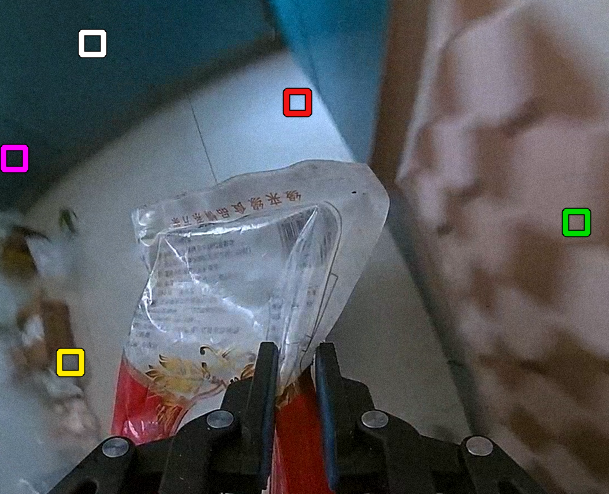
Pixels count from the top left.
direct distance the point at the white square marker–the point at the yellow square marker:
923 mm
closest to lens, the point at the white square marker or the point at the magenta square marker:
the point at the white square marker
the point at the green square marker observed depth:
122 mm
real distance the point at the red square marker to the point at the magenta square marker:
957 mm
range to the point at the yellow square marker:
836 mm
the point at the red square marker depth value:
918 mm
